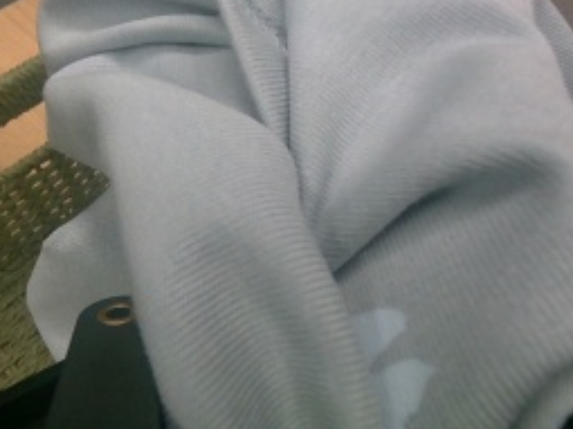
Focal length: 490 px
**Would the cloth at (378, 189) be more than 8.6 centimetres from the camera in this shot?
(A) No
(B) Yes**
(A)

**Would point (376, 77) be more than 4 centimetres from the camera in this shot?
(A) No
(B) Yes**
(B)

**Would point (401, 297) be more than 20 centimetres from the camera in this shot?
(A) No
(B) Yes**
(A)

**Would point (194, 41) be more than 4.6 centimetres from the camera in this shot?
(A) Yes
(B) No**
(A)

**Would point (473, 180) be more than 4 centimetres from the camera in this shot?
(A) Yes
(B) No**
(A)

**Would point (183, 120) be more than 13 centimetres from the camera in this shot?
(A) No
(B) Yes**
(A)

